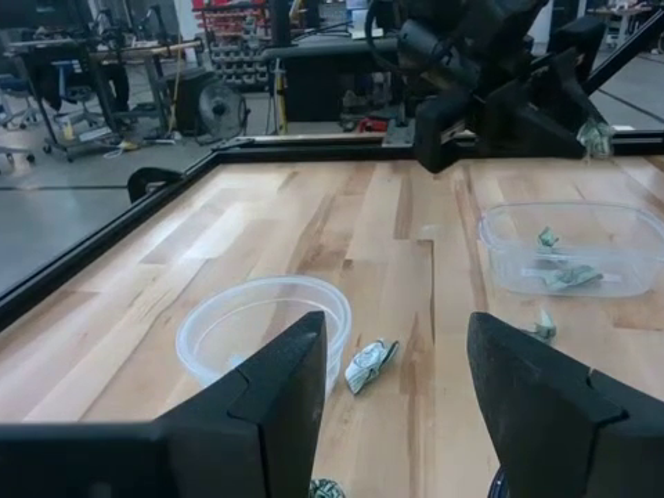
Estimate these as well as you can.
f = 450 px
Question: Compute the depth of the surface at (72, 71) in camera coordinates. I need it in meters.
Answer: It's roughly 3.38 meters from the lens.

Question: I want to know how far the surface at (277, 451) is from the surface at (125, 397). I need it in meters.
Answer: Roughly 0.29 meters in a straight line.

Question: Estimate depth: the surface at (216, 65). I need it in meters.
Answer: 3.58 meters from the camera.

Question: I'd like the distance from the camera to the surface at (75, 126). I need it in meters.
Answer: I'd say 3.63 meters.

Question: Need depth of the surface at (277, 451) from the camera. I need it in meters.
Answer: 0.06 meters or so.

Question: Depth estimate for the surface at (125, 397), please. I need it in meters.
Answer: Maybe 0.31 meters.

